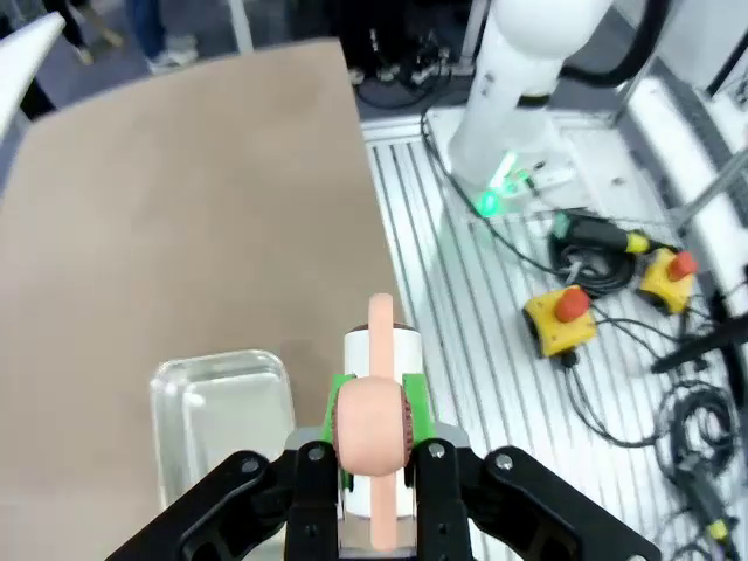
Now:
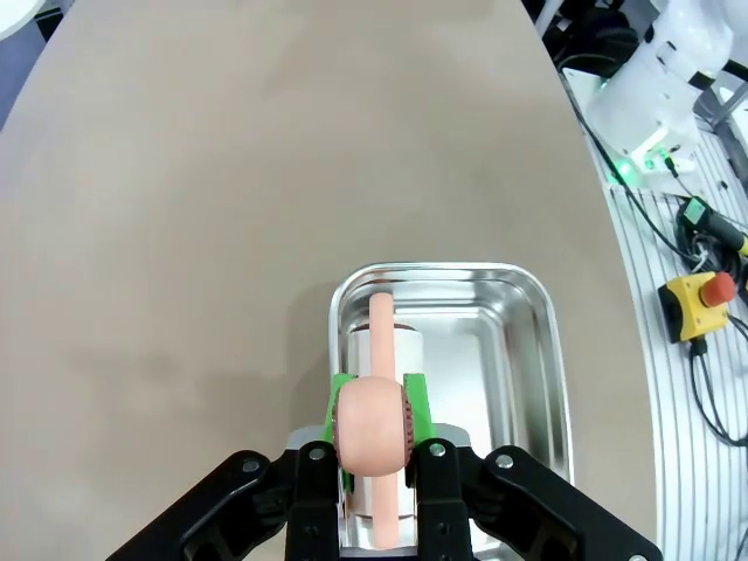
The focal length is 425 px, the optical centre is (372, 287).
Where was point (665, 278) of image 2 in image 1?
[530, 297]
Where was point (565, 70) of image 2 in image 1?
[428, 114]
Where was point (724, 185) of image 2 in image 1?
[618, 181]
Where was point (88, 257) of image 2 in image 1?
[45, 364]
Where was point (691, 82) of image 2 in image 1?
[521, 106]
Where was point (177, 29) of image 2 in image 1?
[81, 182]
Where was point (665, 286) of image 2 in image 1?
[525, 307]
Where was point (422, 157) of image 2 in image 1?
[233, 264]
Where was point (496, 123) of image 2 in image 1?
[295, 219]
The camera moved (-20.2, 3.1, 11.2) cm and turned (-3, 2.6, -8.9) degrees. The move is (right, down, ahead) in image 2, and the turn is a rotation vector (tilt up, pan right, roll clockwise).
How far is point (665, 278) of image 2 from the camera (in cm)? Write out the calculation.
Same point in image 1: (530, 297)
Lens distortion: too large to triangulate
Depth ≈ 49.1 cm
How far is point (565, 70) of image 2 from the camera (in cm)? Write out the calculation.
Same point in image 1: (428, 114)
Lens distortion: too large to triangulate
Depth ≈ 59.8 cm
